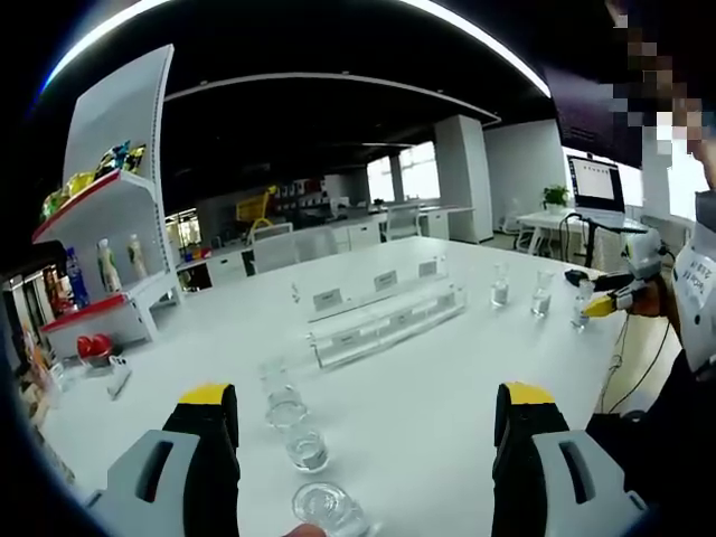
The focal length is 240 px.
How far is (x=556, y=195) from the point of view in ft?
6.565

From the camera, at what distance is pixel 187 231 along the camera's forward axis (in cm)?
387.1

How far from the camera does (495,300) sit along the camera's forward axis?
19.24 inches

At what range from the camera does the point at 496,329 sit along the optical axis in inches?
15.77

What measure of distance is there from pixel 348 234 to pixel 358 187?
3.225 metres

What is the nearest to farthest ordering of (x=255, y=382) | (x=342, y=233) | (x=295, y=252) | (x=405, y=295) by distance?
1. (x=255, y=382)
2. (x=405, y=295)
3. (x=295, y=252)
4. (x=342, y=233)

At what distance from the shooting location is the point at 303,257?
1.240 metres

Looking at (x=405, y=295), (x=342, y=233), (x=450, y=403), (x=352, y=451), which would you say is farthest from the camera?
(x=342, y=233)

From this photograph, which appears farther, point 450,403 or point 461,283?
point 461,283

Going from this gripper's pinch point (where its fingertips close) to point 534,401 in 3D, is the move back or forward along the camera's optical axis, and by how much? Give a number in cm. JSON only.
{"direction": "back", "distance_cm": 5.3}

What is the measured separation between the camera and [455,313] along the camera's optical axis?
48.7 centimetres

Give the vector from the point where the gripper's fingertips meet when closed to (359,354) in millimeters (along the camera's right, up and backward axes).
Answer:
(-8, -92, -275)

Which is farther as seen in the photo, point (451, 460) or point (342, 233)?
point (342, 233)

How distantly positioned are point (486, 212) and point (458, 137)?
5.151ft

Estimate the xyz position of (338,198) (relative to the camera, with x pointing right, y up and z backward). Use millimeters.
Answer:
(-617, 1702, -5214)

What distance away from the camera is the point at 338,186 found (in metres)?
5.313

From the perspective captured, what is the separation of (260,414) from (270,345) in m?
0.200

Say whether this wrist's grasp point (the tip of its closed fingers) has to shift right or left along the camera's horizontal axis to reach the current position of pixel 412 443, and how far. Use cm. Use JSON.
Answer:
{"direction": "right", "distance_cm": 5.6}

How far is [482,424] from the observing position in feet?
0.711

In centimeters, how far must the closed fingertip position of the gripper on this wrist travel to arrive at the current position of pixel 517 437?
8.9

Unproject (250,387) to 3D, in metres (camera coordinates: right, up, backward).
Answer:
(-0.195, -0.194, -0.333)

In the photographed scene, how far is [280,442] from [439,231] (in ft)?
10.965

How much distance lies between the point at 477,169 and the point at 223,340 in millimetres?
4721

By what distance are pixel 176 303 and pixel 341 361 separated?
2.930 feet

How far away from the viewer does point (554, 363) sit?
0.269m

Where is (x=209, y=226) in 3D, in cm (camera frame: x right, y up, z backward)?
(-332.7, 99.3, -420.6)

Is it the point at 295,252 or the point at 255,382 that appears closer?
the point at 255,382
